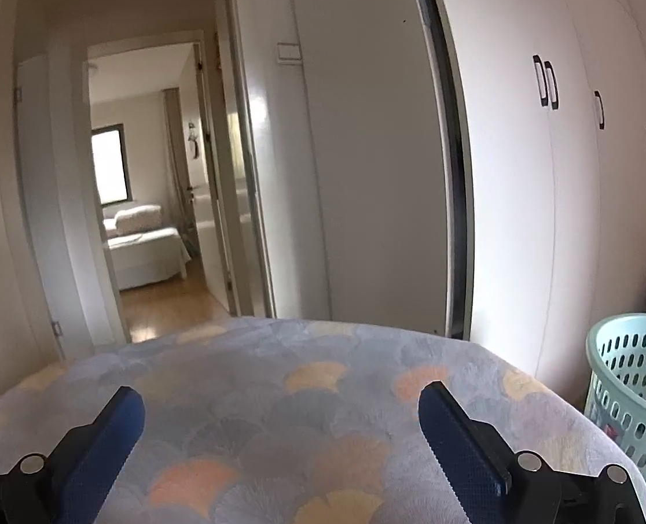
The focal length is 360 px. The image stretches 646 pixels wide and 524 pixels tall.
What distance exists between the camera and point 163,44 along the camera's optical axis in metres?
1.95

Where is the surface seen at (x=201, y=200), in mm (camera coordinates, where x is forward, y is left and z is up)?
(2670, 949, 494)

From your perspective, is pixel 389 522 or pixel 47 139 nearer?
pixel 389 522

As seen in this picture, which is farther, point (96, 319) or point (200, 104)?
point (200, 104)

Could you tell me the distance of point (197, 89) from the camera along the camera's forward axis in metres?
2.15

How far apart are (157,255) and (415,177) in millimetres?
3288

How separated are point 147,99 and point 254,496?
17.049 ft

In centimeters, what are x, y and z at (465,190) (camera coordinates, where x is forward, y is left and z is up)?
(57.5, -24.7, 12.5)

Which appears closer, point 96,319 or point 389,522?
point 389,522

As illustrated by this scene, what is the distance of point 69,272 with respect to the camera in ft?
5.74

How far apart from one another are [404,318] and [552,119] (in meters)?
0.62

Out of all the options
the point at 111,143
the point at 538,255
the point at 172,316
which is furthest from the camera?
the point at 111,143

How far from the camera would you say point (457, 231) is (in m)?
0.61

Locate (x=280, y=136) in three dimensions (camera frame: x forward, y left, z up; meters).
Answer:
(1.006, 0.119, 0.373)

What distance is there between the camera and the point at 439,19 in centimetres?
50.3

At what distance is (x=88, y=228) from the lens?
5.866 ft

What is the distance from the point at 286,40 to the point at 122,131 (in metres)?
4.22

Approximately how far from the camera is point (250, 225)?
1.09 metres

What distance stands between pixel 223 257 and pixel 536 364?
6.820 ft

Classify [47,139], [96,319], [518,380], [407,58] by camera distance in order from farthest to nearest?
[96,319] → [47,139] → [407,58] → [518,380]

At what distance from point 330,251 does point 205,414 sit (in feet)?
2.87

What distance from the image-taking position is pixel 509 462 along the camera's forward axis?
0.07 meters

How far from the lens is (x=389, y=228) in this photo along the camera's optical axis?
793 millimetres
